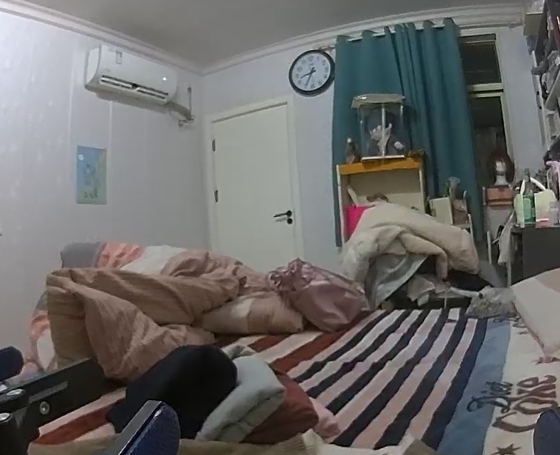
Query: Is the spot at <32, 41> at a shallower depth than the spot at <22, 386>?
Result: No.
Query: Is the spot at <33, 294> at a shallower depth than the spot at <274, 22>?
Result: Yes.
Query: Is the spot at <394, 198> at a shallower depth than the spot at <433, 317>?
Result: No.
